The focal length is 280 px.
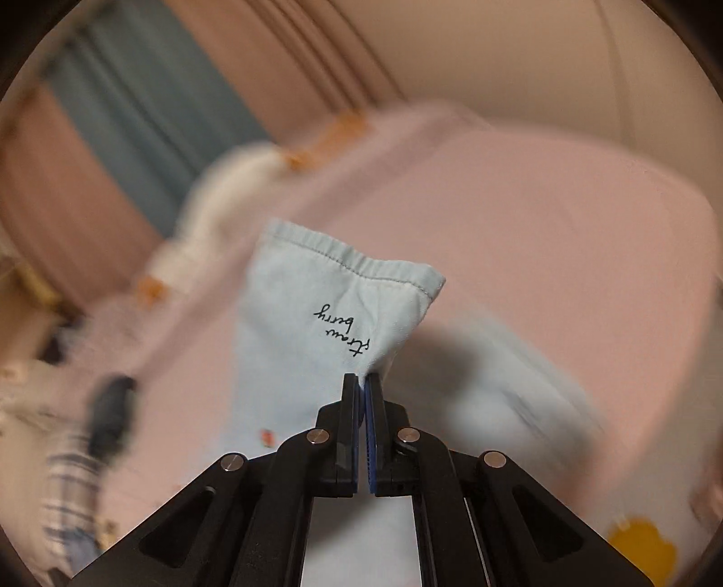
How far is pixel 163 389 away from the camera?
1.656 feet

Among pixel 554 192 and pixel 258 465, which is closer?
pixel 258 465

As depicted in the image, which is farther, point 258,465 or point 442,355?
point 442,355

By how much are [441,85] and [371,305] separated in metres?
1.340

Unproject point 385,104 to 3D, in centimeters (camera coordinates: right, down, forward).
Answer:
(13.8, -113.3, 123.4)

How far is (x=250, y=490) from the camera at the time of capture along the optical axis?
62 mm

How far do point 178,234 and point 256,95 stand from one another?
2.739 ft

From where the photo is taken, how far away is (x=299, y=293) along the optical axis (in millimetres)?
155

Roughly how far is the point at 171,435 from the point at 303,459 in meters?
0.473

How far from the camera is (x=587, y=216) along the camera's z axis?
0.214 m

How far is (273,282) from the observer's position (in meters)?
0.160

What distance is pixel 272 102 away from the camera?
1.071 m

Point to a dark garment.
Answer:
(108, 406)

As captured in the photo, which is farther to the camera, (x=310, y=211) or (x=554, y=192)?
(x=310, y=211)

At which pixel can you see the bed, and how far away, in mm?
(542, 225), 243 mm

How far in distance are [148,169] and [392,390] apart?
152.3 centimetres

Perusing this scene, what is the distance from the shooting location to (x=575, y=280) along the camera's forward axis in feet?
0.627

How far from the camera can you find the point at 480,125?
496 mm

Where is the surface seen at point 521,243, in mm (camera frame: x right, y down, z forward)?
(166, -68, 247)
